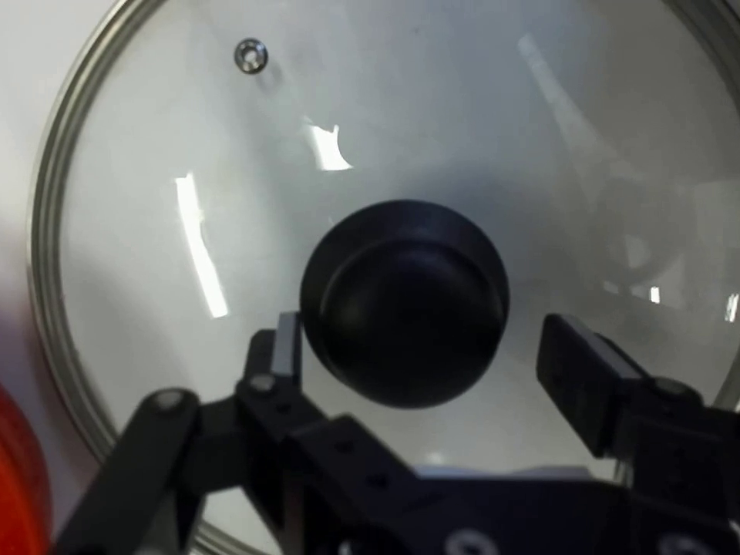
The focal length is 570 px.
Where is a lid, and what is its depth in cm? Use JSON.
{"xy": [543, 114], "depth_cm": 18.3}
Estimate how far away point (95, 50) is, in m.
0.186
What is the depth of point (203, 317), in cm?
20.5
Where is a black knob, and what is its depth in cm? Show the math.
Pixel: (403, 303)
Edges: (307, 265), (499, 338)
Apparent span = √((499 − 307)² + (338 − 265)²) = 205 px
Actual span ≈ 5.5 cm
Depth = focal length × actual span ÷ apparent span = 570 × 5.5 ÷ 205 = 15.3 cm
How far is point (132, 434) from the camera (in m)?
0.105
